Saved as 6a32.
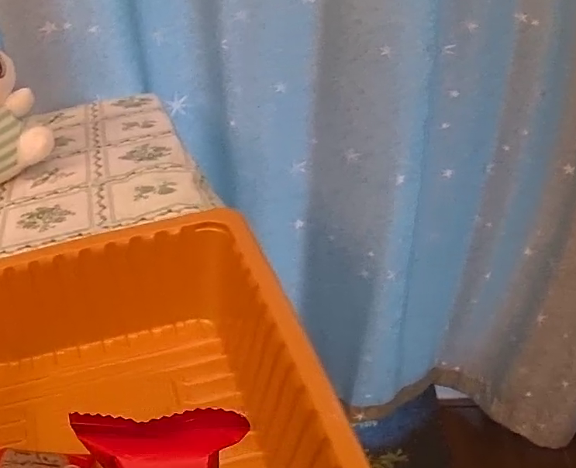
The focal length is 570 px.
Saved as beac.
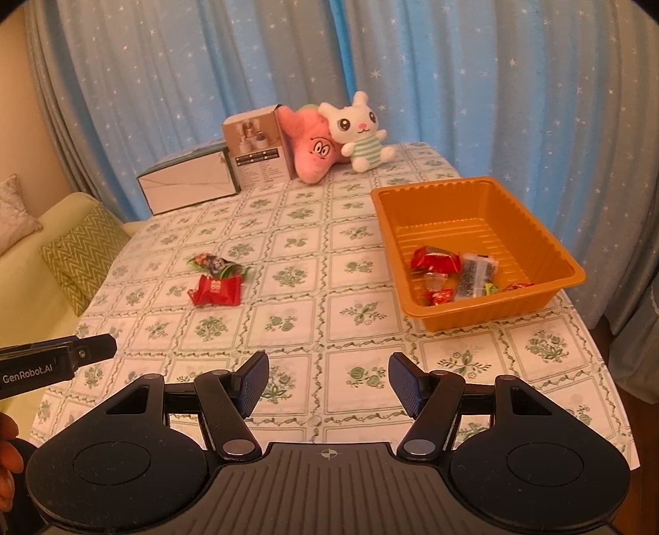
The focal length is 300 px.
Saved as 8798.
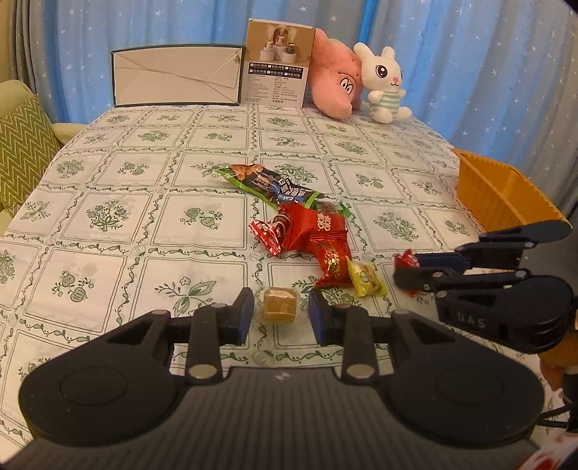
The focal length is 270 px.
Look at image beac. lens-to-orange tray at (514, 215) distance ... 37.3 cm
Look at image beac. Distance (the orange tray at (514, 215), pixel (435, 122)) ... 57.7 cm
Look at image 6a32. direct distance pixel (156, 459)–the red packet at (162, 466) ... 0.2 cm
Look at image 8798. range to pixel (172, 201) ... 25.5 cm
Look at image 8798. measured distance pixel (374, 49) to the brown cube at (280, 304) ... 75.9 cm
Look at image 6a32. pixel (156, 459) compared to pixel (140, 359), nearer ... pixel (156, 459)
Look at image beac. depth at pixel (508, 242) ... 39.1 cm
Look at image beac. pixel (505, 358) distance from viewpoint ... 27.4 cm
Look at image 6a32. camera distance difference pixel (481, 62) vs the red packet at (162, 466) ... 67.9 cm
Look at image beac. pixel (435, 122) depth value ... 79.6 cm
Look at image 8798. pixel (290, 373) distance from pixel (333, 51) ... 59.5 cm
